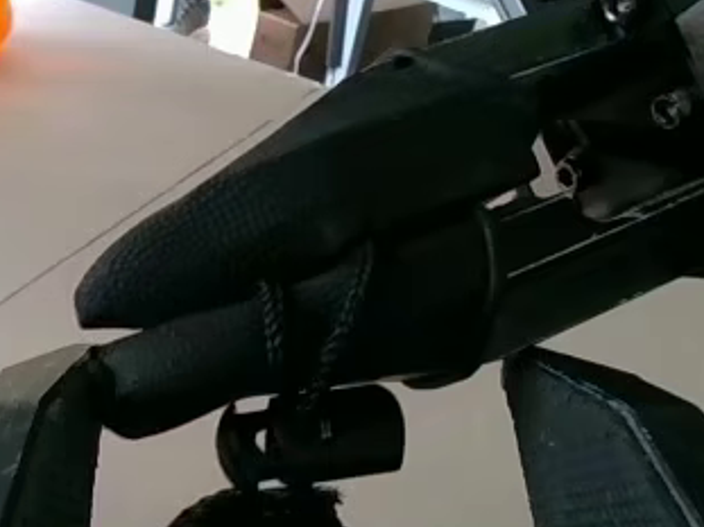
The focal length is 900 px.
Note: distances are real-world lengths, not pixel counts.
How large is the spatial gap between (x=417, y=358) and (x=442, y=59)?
3.6 cm

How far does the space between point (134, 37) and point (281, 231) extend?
0.595m

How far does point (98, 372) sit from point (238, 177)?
0.029 meters

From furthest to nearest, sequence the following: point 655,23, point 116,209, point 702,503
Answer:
point 116,209
point 655,23
point 702,503

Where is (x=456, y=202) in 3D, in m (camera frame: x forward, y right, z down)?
(0.097, 0.011, -0.006)

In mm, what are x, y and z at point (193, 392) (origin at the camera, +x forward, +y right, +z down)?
(90, -16, 13)

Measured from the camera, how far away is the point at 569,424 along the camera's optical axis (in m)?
0.098

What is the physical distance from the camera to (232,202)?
9.0 cm

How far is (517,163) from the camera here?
102 millimetres

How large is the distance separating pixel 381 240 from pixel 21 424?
0.135ft

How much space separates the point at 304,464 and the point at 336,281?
25mm

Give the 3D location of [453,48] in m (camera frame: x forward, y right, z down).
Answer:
(0.113, 0.012, -0.026)

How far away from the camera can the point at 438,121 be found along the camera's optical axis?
9.8cm

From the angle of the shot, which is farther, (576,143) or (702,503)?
(576,143)

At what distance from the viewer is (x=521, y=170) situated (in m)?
0.102

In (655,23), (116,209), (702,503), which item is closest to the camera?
(702,503)

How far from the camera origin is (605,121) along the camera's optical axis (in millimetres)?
123

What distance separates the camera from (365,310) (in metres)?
0.092

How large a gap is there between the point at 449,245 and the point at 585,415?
22 mm

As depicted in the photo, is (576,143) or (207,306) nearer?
(207,306)

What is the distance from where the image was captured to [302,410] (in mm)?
101

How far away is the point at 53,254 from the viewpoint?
0.369 m
